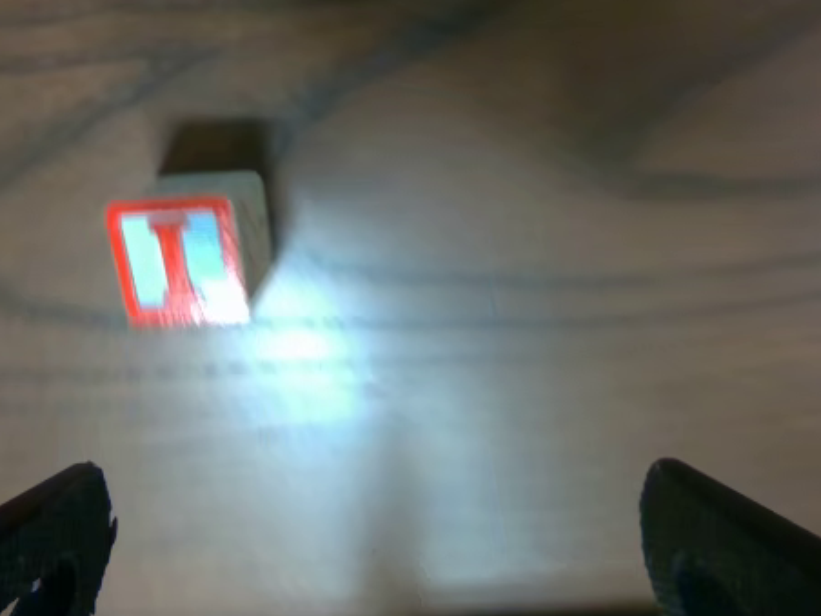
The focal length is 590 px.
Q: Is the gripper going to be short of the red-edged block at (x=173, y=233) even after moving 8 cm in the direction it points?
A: no
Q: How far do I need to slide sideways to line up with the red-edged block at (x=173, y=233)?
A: 43 mm to the left to line up with the red-edged block at (x=173, y=233).
